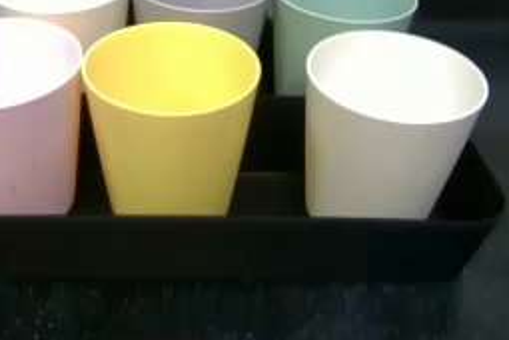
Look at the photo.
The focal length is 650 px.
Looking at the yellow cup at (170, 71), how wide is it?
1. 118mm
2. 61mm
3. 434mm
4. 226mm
2. 61mm

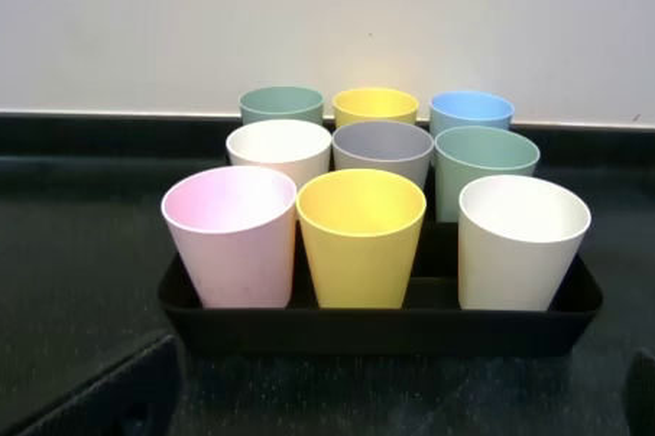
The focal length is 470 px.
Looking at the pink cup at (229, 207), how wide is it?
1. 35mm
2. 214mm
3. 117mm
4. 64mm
4. 64mm

